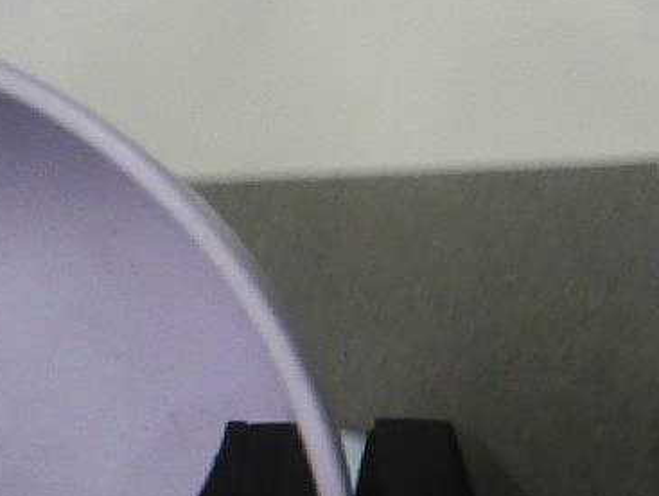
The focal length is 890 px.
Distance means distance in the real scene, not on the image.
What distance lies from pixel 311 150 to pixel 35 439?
0.53 metres

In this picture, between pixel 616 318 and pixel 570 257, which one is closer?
pixel 616 318

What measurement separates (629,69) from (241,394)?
505 millimetres

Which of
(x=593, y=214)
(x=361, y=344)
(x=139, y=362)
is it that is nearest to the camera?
(x=139, y=362)

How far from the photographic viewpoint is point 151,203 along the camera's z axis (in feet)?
0.42

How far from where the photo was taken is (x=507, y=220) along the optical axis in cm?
61.4

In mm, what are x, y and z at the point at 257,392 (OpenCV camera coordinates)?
(-11, 22, 135)

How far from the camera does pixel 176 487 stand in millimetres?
147

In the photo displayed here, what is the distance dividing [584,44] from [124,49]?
32.3cm

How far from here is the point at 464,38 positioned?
589 millimetres

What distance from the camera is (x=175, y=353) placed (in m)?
0.14

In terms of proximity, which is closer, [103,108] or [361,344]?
[361,344]

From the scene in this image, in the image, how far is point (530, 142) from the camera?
627 mm

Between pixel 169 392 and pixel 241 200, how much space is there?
0.54 metres

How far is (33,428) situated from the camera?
0.504ft

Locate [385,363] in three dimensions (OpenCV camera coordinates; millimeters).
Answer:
(33, 69, 525)

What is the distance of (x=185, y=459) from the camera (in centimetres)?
14.6

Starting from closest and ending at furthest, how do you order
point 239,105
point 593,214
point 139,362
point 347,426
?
point 139,362 < point 347,426 < point 593,214 < point 239,105

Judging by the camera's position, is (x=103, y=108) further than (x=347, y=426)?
Yes

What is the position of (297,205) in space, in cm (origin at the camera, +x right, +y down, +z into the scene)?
(-2.4, -3.2, 67.8)

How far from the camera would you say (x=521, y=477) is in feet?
1.45

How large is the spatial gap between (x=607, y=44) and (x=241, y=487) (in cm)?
53.1

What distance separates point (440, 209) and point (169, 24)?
23.2cm
